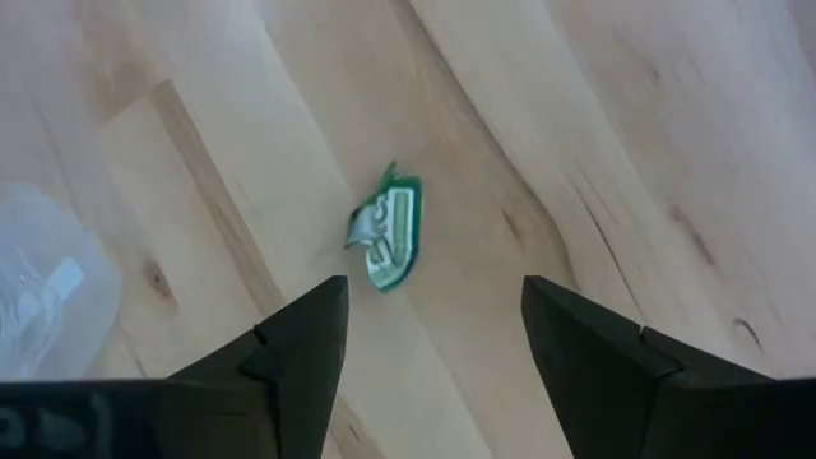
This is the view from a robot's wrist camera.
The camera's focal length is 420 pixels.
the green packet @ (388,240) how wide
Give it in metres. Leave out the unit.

0.025

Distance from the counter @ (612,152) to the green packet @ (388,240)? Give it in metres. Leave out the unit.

0.079

